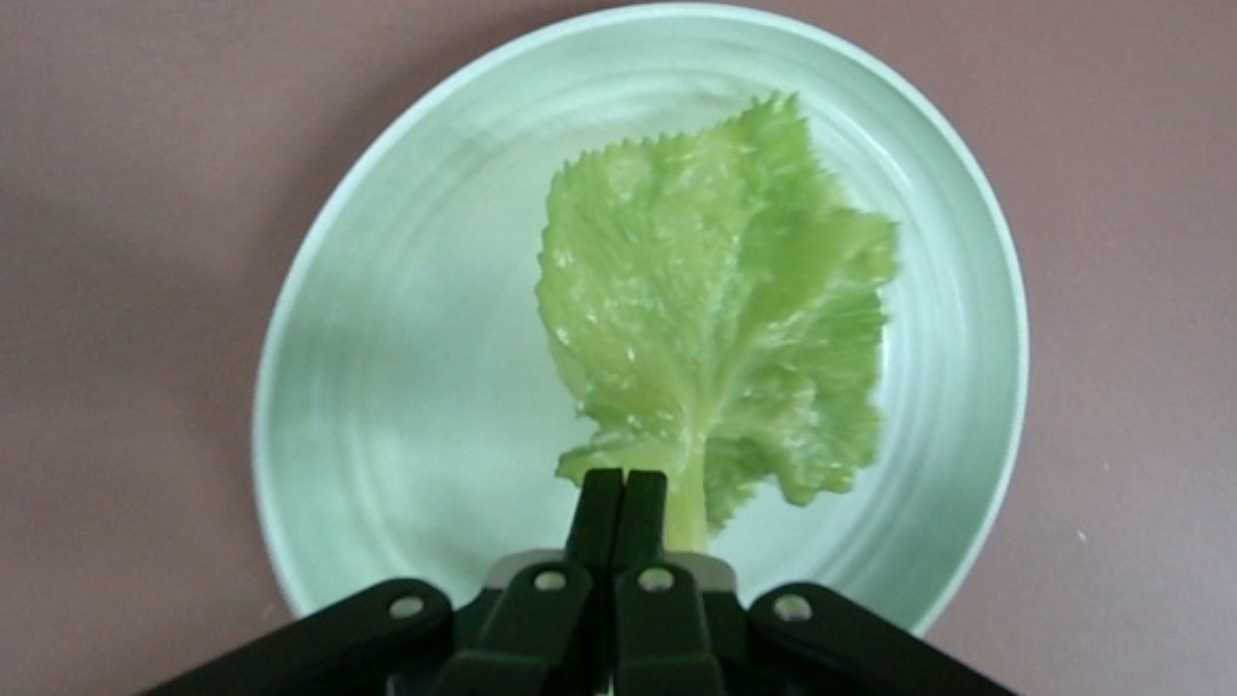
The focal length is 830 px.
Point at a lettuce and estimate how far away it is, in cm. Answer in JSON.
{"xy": [714, 271], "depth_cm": 16.8}
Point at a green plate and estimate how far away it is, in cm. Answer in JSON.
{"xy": [416, 411], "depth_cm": 19.8}
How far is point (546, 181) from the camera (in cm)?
20.2
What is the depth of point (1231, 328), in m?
0.296
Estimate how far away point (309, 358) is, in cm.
18.6
